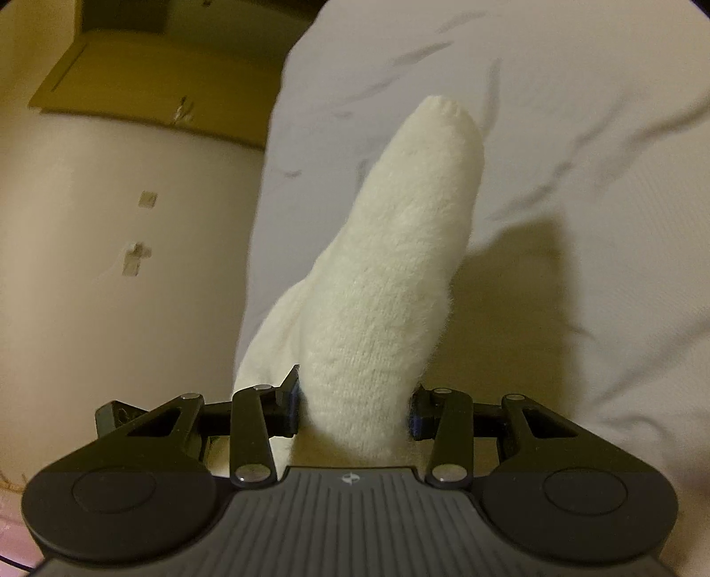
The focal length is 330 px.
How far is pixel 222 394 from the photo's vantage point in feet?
5.067

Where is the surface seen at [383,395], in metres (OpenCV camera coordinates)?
(0.008, 0.030, 0.105)

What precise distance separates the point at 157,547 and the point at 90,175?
180.5 cm

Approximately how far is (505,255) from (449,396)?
0.222 m

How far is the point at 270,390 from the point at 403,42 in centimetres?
58.6

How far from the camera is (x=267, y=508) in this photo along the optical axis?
1.90 inches

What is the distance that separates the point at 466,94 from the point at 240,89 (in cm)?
167.3

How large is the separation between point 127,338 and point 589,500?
1673mm

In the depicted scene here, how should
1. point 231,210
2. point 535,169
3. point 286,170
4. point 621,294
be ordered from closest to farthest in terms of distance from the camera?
point 621,294 → point 535,169 → point 286,170 → point 231,210

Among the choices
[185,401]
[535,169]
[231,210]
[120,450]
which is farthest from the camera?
[231,210]

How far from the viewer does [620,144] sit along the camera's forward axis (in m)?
0.188

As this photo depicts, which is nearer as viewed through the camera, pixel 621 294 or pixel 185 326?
pixel 621 294

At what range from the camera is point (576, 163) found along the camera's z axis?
0.228m

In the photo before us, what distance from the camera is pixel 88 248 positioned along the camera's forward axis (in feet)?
3.832

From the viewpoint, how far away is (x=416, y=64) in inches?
16.17

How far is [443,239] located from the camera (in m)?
0.115

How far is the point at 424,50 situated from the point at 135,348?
1.576m

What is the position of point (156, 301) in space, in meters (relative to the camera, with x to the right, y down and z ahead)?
(-0.950, -0.011, 1.370)

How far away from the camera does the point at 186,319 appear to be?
1453mm

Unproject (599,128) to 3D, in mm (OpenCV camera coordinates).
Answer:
(210, -153, 204)

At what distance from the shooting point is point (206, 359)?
150.5 centimetres

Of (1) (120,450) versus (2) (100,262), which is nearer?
(1) (120,450)

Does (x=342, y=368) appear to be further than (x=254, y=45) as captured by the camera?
No
